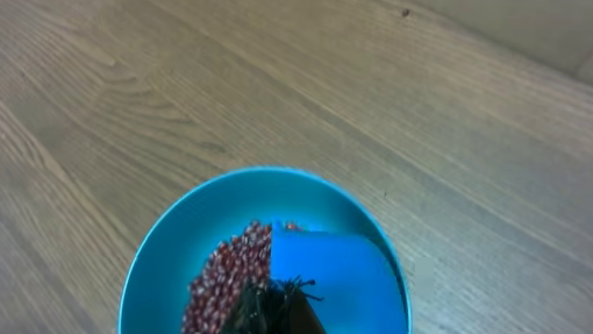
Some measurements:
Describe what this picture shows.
A teal bowl holding small dark red and pale pieces that look like beans, along with a smooth bright blue object, sits on a wood-grain surface, with dark spiky shapes at the bottom edge.
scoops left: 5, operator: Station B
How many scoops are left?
There are 5 scoops left.
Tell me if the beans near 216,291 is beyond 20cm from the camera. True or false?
True
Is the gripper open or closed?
Can't tell from this view
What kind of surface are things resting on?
They are on a brown surface with a wood grain.
